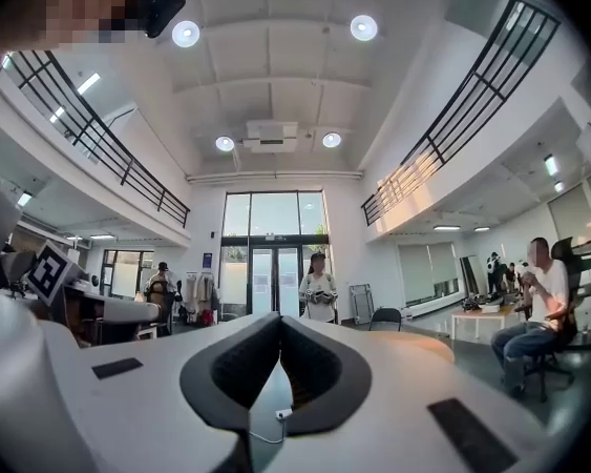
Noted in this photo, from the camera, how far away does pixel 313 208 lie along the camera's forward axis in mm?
5237

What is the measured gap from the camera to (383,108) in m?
3.015

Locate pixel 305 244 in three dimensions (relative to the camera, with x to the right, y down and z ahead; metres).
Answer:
(0.320, 0.240, 4.823)

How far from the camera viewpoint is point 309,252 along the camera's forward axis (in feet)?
15.693

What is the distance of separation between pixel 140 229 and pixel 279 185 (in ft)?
14.168

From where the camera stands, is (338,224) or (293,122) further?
(338,224)

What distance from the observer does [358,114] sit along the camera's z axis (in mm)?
4007

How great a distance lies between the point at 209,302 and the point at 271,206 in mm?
3407

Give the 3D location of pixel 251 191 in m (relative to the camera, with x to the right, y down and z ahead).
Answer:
(-1.483, -1.522, 5.135)

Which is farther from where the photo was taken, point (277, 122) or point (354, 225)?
point (354, 225)

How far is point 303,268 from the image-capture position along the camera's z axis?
4.632 meters

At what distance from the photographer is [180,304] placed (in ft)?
11.384

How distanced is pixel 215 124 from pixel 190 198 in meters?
2.507

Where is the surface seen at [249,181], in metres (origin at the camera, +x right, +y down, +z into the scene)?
(-1.533, -1.861, 5.021)

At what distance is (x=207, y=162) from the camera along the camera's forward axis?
4.936 m

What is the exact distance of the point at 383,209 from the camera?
4043 millimetres

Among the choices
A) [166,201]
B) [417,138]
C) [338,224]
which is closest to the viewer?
[417,138]

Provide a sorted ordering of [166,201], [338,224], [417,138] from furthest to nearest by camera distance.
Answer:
1. [338,224]
2. [166,201]
3. [417,138]

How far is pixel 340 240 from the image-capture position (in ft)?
15.311

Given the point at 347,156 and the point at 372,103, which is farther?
the point at 347,156

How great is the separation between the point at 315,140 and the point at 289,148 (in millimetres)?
1245

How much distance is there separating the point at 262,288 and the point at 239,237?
1702 millimetres

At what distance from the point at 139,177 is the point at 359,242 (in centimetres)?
600.1
